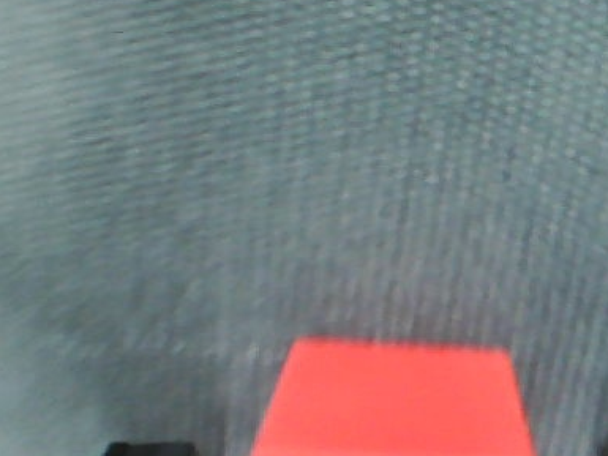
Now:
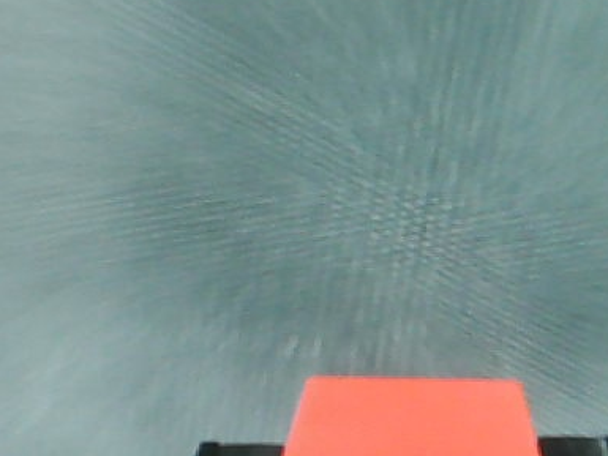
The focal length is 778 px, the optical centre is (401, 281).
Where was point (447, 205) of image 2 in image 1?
[432, 178]
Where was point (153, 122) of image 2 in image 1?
[62, 85]
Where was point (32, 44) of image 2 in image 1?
out of view
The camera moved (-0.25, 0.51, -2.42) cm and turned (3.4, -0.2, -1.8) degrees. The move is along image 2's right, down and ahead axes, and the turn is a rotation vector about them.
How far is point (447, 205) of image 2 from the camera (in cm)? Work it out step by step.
Match in image 1: (432, 178)
Lens distortion: small
With the camera's turn undone = (432, 178) rotated by (-3.4, 0.2, 1.8) degrees = (437, 226)
Shift in y = 226 - 205 = 21 px
Pixels from centre = 226 - 281 = -55 px
Depth = (focal length * move down - pixels from centre * move ahead) / shift = (778 * 0.51 - (-55) * (-2.42)) / 21 = (396.78 - 133.1) / 21 = 263.68 / 21 = 12.6 cm
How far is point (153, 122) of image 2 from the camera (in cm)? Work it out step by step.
Match in image 1: (62, 85)
Lens distortion: small
With the camera's turn undone = (62, 85) rotated by (-3.4, 0.2, 1.8) degrees = (75, 123)
Shift in x = 75 - 153 = -78 px
Pixels from centre = 75 - 401 = -326 px
Depth = (focal length * move right - pixels from centre * move ahead) / shift = (778 * (-0.25) - (-326) * (-2.42)) / (-78) = (-194.5 - 788.92) / (-78) = -983.42 / (-78) = 12.6 cm
